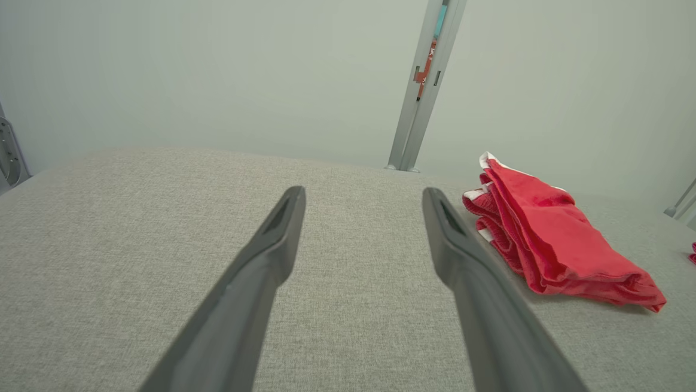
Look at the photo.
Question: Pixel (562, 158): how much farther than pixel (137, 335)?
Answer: 62.4 cm

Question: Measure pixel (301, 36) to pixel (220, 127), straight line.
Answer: 30.2 cm

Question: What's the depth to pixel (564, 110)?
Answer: 74.1 cm

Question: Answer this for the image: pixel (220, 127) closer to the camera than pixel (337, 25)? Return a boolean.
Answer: false

